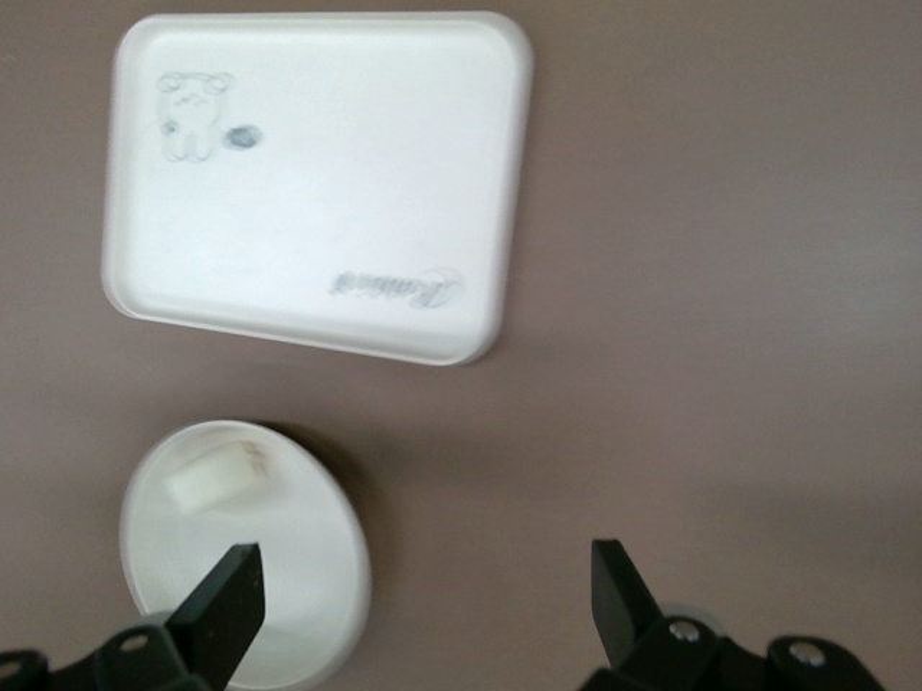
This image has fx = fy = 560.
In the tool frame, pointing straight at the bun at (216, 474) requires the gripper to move down.
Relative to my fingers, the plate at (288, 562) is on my left.
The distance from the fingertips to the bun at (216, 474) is 27.4 centimeters.
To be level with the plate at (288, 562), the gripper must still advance 22.8 centimeters.
